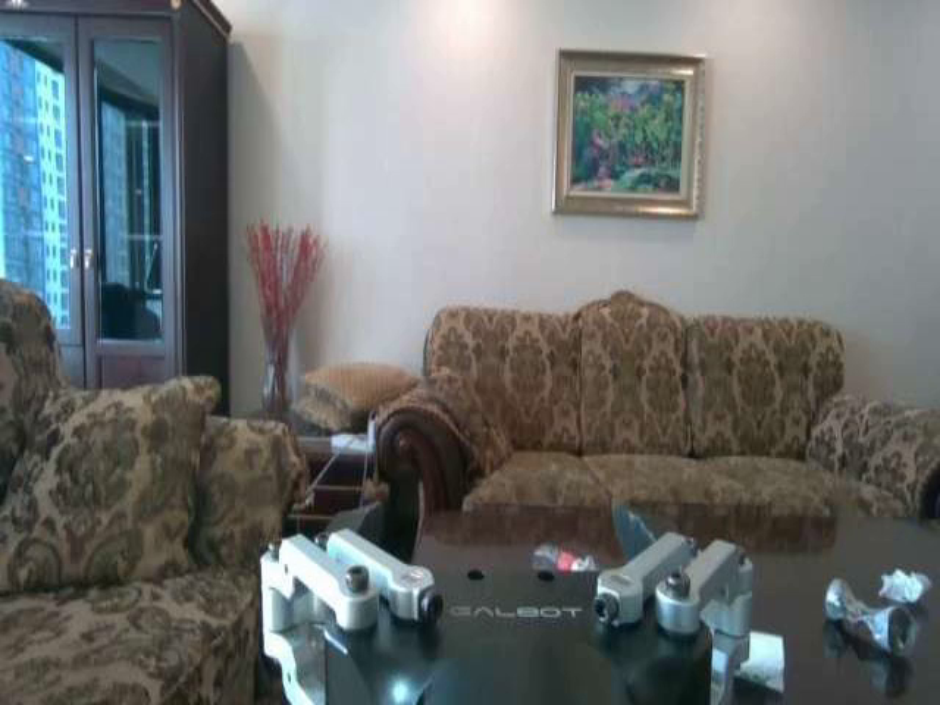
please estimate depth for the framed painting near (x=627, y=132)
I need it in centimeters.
Close to 264.4 centimeters.
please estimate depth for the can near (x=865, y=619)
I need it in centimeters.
Close to 80.4 centimeters.
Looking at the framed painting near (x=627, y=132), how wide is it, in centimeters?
81.4 centimeters, roughly.
